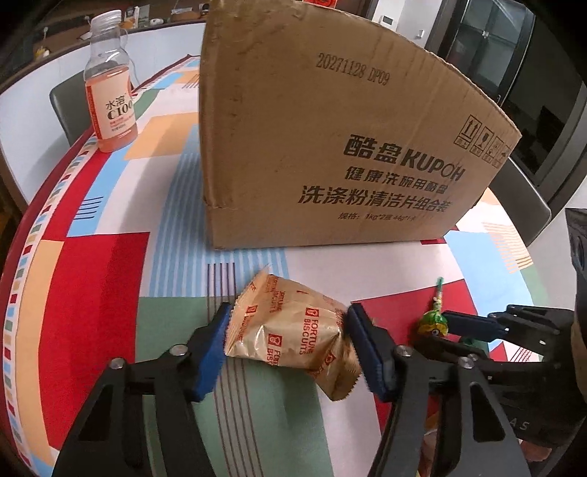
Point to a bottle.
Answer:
[109,95]

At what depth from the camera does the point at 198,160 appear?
0.698 feet

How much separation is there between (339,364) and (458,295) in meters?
0.168

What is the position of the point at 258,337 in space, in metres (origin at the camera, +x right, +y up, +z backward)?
(-0.015, -0.039, -0.095)

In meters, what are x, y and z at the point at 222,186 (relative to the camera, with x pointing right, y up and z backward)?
(-0.034, 0.031, -0.105)

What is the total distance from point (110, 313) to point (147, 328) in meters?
0.032

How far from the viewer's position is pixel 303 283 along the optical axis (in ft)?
0.511

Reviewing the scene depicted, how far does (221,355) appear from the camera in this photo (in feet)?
0.293

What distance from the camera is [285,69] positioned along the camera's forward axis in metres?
0.063

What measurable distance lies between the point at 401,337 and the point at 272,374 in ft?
0.317

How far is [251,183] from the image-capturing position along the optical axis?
0.352 ft

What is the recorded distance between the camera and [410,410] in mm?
45

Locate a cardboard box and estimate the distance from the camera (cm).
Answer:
(330, 146), 9.7 cm

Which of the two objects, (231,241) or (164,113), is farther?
(164,113)

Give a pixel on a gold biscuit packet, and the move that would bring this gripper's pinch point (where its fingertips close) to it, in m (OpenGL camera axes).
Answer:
(293,334), offset (0.001, -0.003, 0.034)

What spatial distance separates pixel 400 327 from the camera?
149 millimetres

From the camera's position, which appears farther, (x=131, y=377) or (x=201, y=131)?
(x=201, y=131)

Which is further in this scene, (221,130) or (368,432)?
(368,432)

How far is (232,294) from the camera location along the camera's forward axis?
5.57 inches

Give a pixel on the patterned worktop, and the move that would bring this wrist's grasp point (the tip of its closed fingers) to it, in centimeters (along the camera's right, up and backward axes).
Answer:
(109, 278), offset (-13.2, 1.4, 0.6)

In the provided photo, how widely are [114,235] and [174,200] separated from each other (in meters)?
0.062
